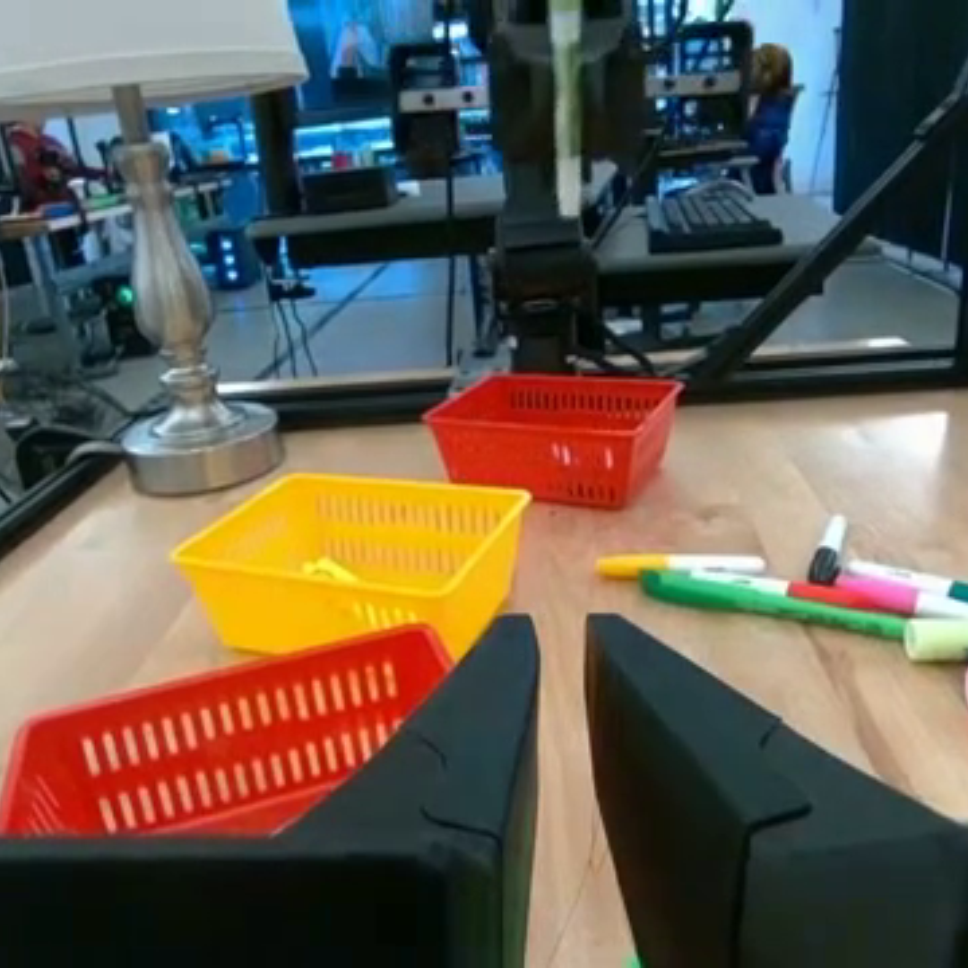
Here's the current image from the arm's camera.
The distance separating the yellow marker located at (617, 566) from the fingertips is 38 cm.
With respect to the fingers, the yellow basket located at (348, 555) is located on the left.
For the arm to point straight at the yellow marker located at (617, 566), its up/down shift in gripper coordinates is 15 cm down.
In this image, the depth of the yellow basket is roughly 52 cm.
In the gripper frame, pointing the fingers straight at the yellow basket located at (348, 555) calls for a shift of 8 cm to the left and 15 cm down.
